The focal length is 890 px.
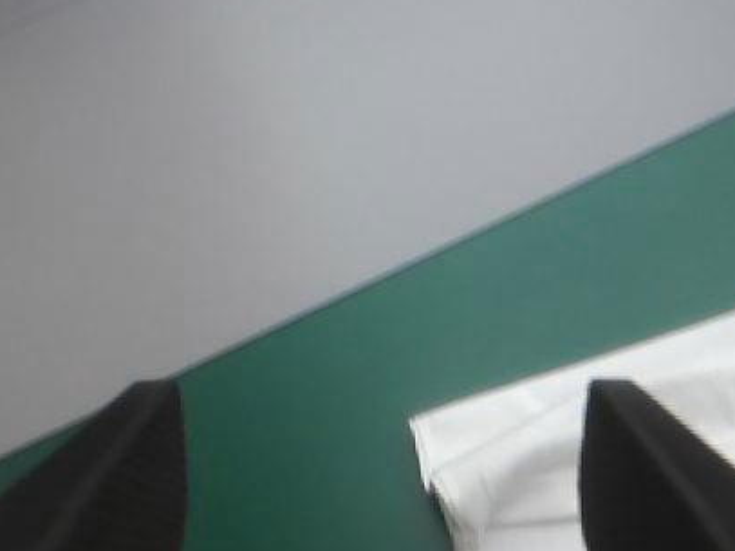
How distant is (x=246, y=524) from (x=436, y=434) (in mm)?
116

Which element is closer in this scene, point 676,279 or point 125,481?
point 125,481

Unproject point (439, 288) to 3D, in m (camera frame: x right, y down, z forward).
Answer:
(0.045, 0.008, 0.562)

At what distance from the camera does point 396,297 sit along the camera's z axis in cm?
56.5

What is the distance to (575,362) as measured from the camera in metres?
0.512

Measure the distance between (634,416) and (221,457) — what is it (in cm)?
45.1

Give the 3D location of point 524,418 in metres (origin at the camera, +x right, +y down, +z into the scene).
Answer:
(0.085, 0.077, 0.489)

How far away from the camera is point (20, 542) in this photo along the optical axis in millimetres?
81

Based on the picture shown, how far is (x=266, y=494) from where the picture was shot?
51.3cm

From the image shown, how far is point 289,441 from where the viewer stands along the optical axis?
528 mm

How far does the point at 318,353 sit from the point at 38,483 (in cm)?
46.3

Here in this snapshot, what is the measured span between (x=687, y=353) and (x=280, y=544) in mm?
243

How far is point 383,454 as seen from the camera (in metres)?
0.508

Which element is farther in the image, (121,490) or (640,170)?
(640,170)

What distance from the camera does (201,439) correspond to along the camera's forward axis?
1.779 feet

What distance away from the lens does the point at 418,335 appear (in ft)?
1.790

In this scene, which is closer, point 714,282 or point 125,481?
point 125,481

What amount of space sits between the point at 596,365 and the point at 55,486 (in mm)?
439

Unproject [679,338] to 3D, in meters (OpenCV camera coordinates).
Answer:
(0.172, 0.035, 0.497)

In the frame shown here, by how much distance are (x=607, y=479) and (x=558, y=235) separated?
1.529 feet

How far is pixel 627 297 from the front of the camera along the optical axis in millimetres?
529
